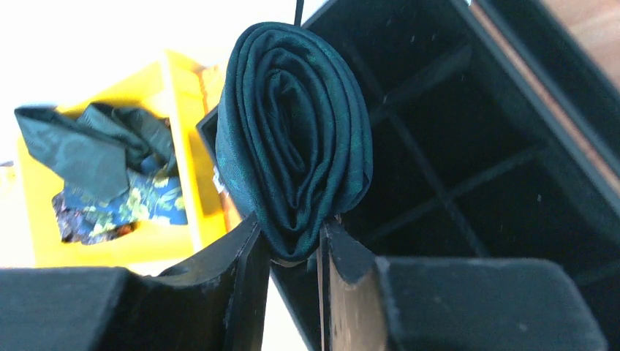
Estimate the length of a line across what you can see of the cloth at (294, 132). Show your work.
Actual size ≈ 9.9 cm
Opposite edges: (294, 26), (294, 262)
Apparent size = 262 - 26 = 236 px
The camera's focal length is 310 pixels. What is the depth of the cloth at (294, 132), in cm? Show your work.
Depth = focal length × actual size / apparent size = 310 × 9.9 / 236 = 13.0 cm
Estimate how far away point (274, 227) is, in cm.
12.0
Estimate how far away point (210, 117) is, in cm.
30.3
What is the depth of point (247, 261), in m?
0.088
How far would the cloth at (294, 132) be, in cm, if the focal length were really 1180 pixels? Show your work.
Depth = focal length × actual size / apparent size = 1180 × 9.9 / 236 = 49.5 cm
